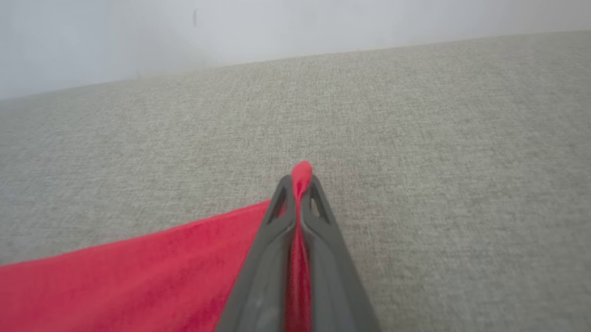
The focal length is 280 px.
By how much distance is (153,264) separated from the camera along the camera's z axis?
0.10m

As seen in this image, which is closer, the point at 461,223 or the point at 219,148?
the point at 461,223

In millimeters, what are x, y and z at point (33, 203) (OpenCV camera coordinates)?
(-126, 18, 133)

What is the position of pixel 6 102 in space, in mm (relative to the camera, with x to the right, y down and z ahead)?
(-251, -55, 239)

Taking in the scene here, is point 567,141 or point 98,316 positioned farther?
point 567,141

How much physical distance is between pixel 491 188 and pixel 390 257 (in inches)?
2.01

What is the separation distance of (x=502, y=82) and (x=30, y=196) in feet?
0.85

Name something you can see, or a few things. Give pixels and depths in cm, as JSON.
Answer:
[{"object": "pale wall", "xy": [287, 4], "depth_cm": 34.1}]

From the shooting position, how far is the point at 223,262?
0.10 m

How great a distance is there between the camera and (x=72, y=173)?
0.476 feet

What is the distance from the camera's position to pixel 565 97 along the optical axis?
0.13m

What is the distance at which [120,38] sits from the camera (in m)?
0.38

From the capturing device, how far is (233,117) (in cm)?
16.2

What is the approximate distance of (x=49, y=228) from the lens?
0.12 m

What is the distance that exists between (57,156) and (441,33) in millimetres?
408

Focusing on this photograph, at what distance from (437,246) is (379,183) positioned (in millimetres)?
32

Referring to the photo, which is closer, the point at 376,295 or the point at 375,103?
the point at 376,295

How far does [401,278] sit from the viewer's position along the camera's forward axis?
0.08 m
